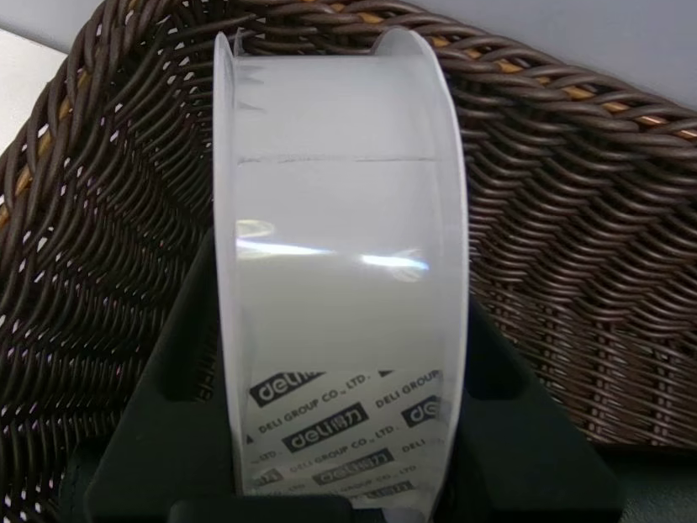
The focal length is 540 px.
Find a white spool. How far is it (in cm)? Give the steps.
Location: (340, 168)
Edges: (219, 289), (467, 281)
Apparent size = √((467 - 219)² + (289 - 281)²) = 248 px
Real size ≈ 3.4 cm
Distance from the camera = focal length · real size / apparent size = 540 · 3.4 / 248 = 7.4 cm
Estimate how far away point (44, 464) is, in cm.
17.0
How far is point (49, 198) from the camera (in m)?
0.152
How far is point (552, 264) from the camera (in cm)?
20.9
